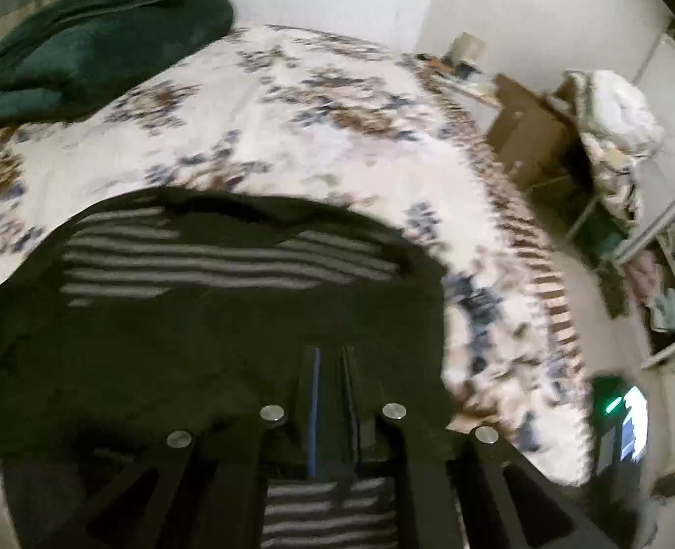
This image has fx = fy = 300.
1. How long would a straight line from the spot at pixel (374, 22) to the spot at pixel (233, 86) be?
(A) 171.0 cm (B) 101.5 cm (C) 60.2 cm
B
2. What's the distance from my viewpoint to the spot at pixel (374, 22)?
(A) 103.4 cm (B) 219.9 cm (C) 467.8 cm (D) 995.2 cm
A
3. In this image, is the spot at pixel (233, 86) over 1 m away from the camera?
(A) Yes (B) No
B
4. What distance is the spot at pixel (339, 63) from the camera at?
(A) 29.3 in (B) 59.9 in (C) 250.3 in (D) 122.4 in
A
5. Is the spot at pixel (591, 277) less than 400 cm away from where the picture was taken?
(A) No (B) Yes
B
